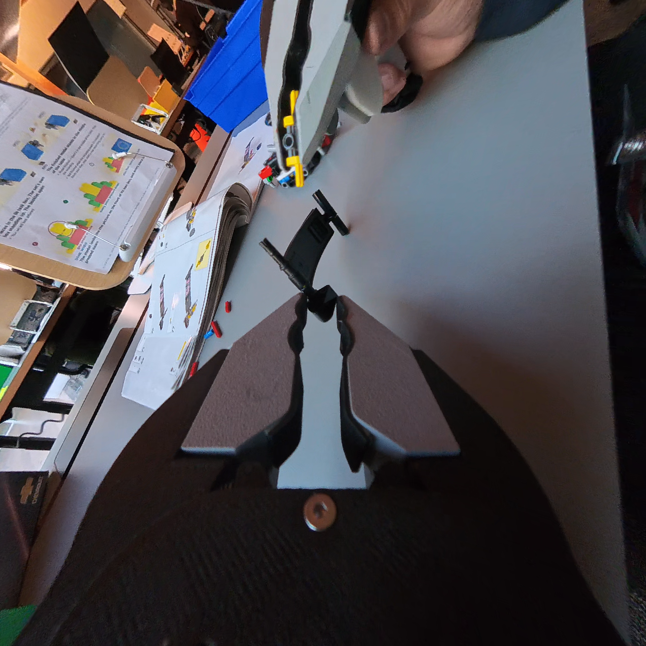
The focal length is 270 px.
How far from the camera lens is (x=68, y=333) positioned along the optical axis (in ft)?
4.417

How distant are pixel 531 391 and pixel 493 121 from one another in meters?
0.176

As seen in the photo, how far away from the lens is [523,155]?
0.512 ft

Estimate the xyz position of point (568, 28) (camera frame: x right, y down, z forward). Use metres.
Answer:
(0.154, -0.185, 0.170)

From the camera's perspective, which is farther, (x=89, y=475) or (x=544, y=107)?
(x=89, y=475)

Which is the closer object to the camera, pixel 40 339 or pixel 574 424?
pixel 574 424

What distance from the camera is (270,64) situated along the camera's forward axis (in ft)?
0.542

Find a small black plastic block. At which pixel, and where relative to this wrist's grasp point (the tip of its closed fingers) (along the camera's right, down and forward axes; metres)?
(323, 302), offset (0.001, 0.005, -0.015)

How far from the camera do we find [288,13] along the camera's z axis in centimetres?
15.7

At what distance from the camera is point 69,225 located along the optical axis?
0.428 metres

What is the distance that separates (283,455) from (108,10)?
7.618 metres

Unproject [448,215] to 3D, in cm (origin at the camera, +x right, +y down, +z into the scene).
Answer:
(8.0, -6.8, 17.2)

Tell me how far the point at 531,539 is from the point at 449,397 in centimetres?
3.3

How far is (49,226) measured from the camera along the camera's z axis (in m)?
0.426

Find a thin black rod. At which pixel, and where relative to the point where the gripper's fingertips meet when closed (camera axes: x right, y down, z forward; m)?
(279,260), offset (-0.022, -0.017, -0.011)

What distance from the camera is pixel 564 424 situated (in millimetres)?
102

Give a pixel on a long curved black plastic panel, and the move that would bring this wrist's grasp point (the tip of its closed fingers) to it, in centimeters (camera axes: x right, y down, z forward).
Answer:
[307, 244], offset (-0.9, -3.2, 1.0)

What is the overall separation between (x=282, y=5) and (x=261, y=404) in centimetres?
22.7

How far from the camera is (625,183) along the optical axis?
0.403ft
